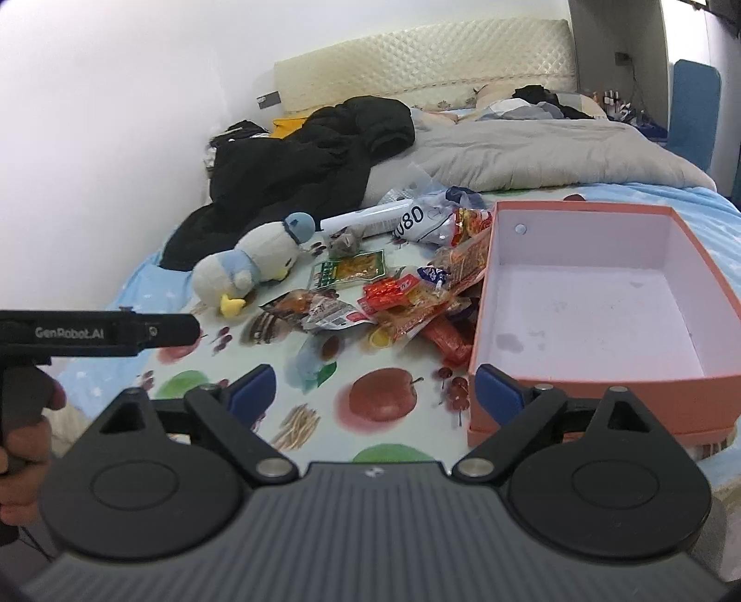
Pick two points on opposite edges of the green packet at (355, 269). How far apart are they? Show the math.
Actual size ≈ 14.3 cm
Endpoints: (310, 277), (384, 264)
Apparent size = √((384 − 310)² + (277 − 264)²) = 75 px
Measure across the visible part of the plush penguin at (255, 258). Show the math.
Actual size ≈ 10.2 cm
Endpoints: (240, 238), (272, 280)
Apparent size = √((272 − 240)² + (280 − 238)²) = 53 px
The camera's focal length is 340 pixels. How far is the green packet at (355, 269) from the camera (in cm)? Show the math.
Depth = focal length × actual size ÷ apparent size = 340 × 14.3 ÷ 75 = 64.8 cm
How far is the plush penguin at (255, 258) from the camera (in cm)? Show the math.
Depth = focal length × actual size ÷ apparent size = 340 × 10.2 ÷ 53 = 65.4 cm
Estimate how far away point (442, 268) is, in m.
0.539
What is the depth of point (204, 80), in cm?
176.4
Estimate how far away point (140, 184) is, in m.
1.331
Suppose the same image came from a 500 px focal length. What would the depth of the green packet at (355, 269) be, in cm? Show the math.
Depth = focal length × actual size ÷ apparent size = 500 × 14.3 ÷ 75 = 95.3 cm
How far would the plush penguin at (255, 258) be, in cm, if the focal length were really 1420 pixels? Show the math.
Depth = focal length × actual size ÷ apparent size = 1420 × 10.2 ÷ 53 = 273.3 cm
